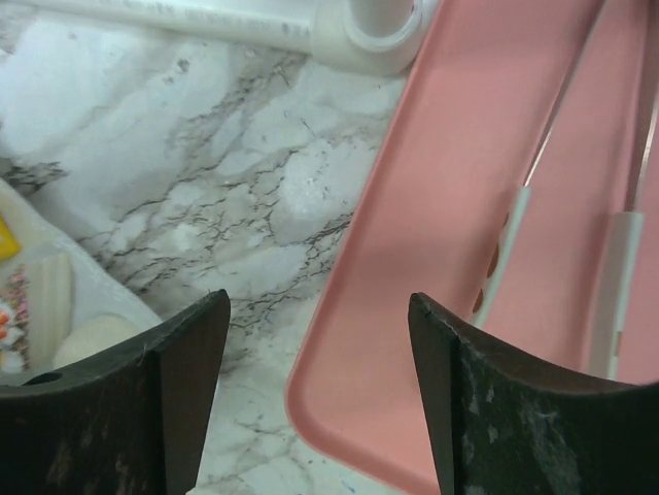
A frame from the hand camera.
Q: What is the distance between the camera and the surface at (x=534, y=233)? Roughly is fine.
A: Approx. 21 cm
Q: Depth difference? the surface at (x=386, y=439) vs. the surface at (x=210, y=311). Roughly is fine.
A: Approx. 10 cm
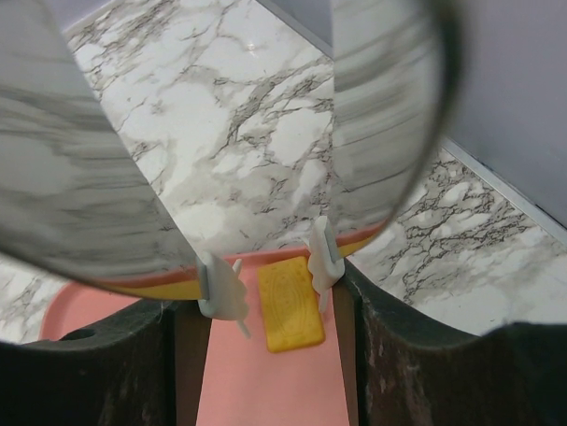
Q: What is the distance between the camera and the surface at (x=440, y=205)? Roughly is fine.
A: Approx. 25 cm
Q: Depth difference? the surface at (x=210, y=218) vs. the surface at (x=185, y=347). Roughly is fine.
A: Approx. 17 cm
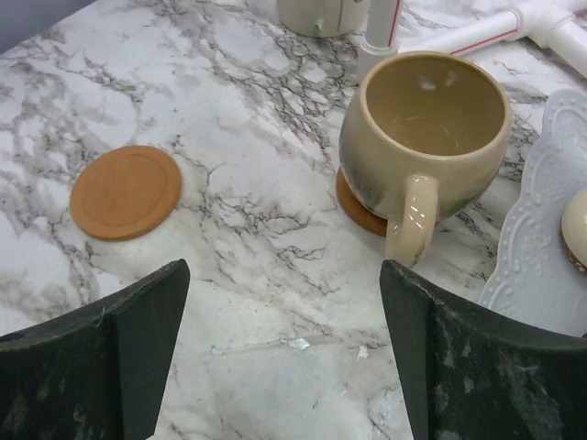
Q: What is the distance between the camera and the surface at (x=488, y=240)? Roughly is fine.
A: Approx. 26 cm
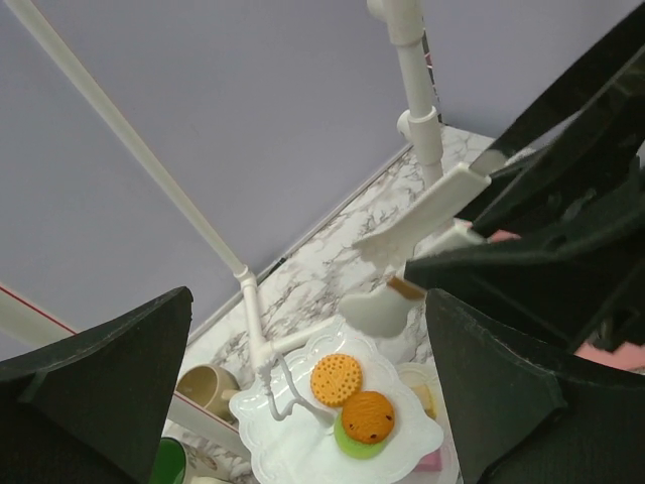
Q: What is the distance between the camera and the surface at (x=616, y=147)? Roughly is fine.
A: Approx. 16 cm
